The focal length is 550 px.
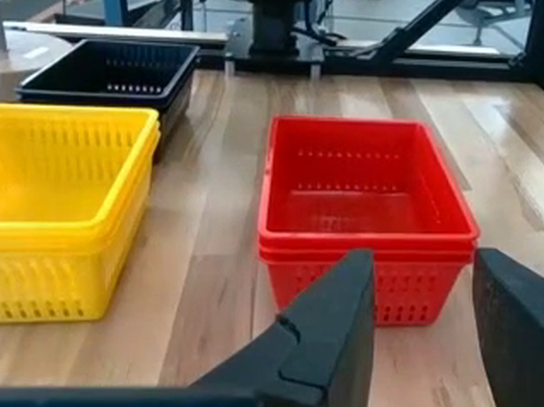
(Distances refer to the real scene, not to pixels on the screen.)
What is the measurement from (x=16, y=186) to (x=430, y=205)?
0.989ft

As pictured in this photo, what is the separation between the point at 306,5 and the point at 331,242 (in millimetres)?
539

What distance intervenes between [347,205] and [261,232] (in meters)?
0.158

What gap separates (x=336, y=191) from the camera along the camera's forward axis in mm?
439

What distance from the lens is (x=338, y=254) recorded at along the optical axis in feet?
0.924

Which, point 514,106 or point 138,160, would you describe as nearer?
point 138,160

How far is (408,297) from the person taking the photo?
0.301m

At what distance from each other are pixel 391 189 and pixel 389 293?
0.151m

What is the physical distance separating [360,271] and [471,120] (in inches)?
22.65

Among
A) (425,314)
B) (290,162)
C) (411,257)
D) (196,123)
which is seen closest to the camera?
(411,257)

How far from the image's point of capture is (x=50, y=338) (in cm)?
32.8

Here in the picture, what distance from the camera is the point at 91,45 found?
602 mm

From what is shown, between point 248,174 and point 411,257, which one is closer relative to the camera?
point 411,257

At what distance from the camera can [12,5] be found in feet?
12.283

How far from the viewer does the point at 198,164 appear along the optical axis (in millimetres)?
512

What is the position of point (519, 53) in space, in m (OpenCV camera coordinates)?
(0.357, -0.218, 0.743)

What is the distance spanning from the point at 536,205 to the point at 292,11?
426 millimetres

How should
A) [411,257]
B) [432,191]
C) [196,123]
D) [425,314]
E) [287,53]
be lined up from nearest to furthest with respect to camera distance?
[411,257] → [425,314] → [432,191] → [196,123] → [287,53]

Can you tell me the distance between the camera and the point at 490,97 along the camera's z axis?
0.681m

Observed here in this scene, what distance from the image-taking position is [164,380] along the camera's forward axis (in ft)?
0.979

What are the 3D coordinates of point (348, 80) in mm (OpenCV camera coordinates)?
(103, -164, 729)

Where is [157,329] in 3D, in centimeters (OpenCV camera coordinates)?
(-6.2, 7.0, 33.0)

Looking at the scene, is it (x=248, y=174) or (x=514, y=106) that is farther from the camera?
(x=514, y=106)
